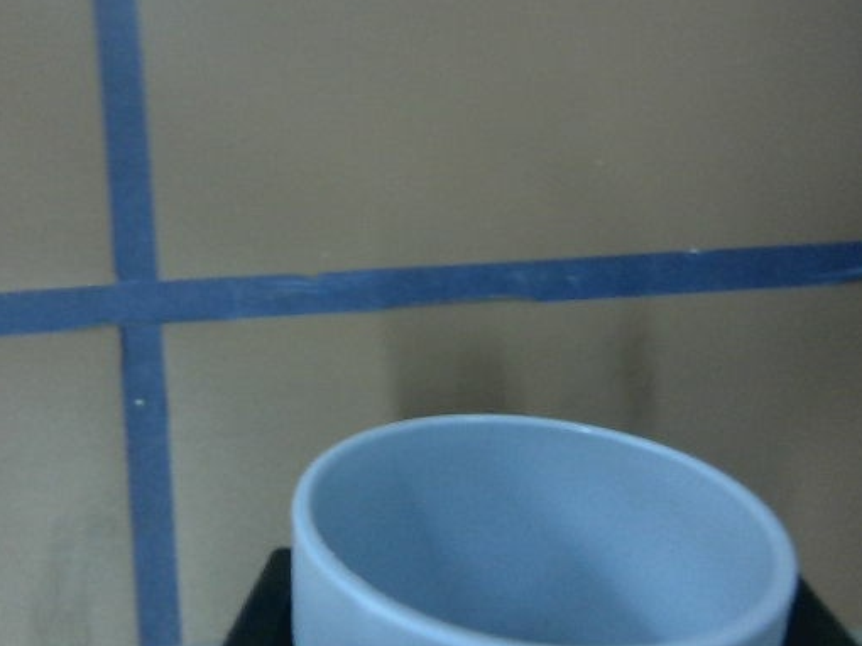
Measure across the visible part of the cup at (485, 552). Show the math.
Actual size ≈ 8.9 cm
Edges: (293, 552), (793, 552)
Apparent size = 793 - 293 = 500 px
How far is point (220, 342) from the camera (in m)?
0.182
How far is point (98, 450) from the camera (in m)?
0.182
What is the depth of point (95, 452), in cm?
18.2
